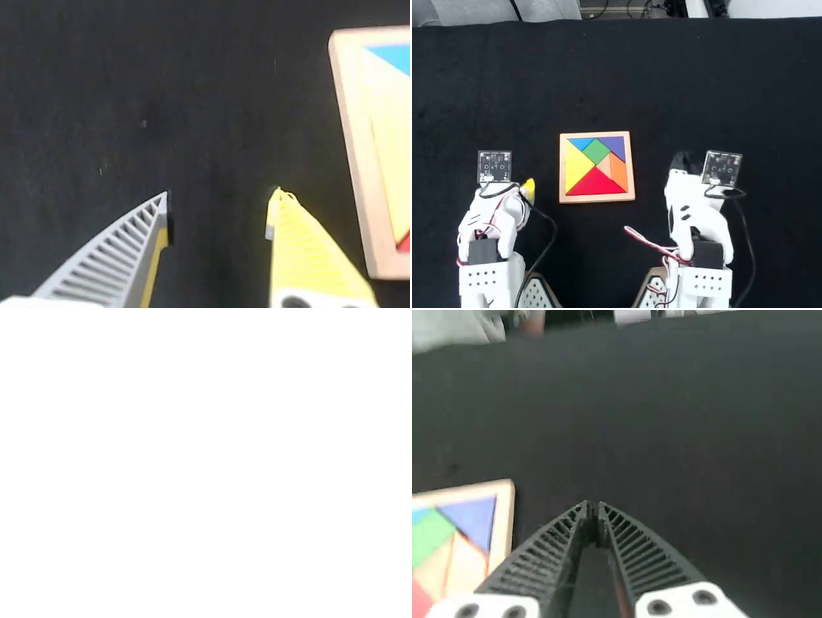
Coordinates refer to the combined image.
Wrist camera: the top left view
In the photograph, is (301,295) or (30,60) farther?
(30,60)

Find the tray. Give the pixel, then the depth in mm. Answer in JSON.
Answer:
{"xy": [347, 129], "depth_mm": 161}

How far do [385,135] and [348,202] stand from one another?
35mm

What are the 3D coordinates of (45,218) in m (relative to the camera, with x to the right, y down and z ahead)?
(-0.076, 0.031, 0.156)

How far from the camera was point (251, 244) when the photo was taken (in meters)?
0.150

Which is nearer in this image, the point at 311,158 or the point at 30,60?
the point at 311,158

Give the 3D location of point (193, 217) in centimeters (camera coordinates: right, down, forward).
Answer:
(-0.5, 2.9, 15.4)

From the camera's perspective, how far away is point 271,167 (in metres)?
0.160

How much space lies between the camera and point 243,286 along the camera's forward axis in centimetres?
14.5

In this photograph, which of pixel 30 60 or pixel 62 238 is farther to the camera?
pixel 30 60

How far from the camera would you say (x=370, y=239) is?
14.4cm

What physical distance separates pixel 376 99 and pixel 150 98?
11.1cm

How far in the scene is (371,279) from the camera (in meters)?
0.144

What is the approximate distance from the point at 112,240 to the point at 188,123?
8.5cm

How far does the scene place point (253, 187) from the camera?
6.20 inches

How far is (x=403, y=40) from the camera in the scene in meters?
0.175

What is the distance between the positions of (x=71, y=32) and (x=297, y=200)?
154mm

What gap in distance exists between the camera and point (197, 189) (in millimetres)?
158
